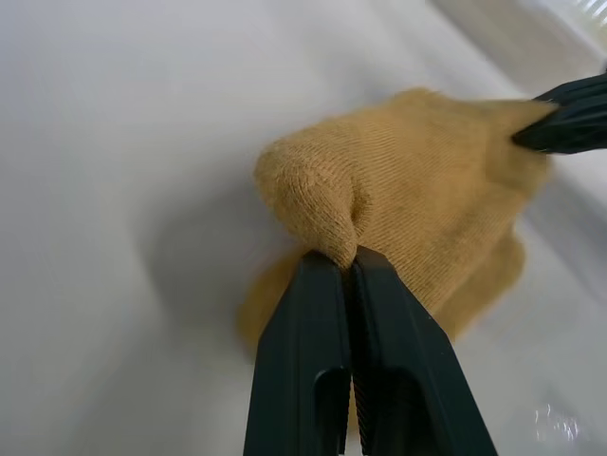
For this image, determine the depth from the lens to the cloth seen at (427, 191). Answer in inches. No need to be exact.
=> Its depth is about 5 in.
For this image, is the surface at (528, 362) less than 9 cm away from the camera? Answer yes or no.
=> No.
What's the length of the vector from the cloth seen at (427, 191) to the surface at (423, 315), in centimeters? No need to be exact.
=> About 8 cm, straight-line.
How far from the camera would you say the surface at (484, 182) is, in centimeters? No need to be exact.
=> The surface at (484, 182) sits about 18 cm away.
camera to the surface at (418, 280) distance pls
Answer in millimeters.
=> Approximately 126 mm.
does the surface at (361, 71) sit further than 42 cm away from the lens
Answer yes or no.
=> No.
